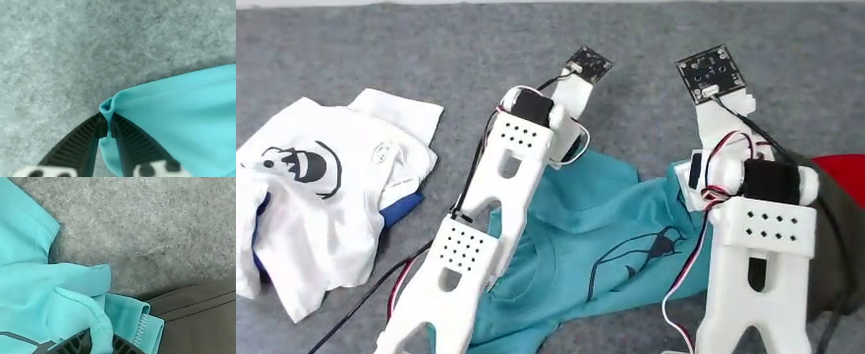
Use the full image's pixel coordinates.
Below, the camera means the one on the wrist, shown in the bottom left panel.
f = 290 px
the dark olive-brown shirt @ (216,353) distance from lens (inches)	9
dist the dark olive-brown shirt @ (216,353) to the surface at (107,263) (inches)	5
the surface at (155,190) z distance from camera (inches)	10
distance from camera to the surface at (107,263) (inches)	10
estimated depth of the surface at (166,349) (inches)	9
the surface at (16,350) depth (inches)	8
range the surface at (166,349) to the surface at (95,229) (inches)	4
